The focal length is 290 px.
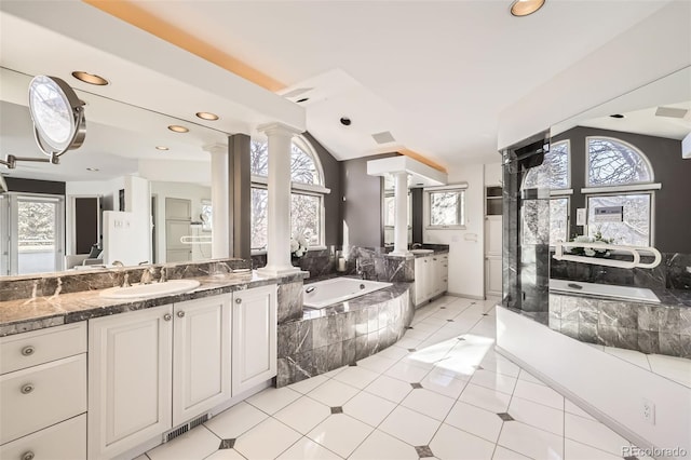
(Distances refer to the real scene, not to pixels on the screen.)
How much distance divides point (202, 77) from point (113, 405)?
200 cm

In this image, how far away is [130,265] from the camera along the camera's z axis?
2.15m

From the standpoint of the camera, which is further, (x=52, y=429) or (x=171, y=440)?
(x=171, y=440)

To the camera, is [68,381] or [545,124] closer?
[68,381]

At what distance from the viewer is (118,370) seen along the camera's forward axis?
5.14 ft

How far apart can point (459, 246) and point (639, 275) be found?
12.0 ft

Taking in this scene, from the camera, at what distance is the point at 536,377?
2654 millimetres

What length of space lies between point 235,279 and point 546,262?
9.57 feet

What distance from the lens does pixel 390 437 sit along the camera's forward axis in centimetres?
189

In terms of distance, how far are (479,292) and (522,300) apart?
253 cm

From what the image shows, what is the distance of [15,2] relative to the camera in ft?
4.07

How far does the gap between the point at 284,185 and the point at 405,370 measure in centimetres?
214

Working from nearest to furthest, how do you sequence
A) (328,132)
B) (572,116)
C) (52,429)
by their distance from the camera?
(52,429)
(572,116)
(328,132)

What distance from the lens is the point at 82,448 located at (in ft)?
4.72

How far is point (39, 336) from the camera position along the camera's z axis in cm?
132

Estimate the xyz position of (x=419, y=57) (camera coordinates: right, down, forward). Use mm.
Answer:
(627, -1461, 2445)

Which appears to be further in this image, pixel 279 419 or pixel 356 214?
pixel 356 214

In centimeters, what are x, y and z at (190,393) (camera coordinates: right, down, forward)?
(-102, 108, 190)

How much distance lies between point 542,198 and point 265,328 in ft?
9.55

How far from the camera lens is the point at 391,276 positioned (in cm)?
470

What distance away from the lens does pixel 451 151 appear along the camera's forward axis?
15.9 feet

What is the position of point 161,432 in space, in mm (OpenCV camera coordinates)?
(-1116, 1227, 1748)

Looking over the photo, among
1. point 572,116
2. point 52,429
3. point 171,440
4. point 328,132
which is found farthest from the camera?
point 328,132
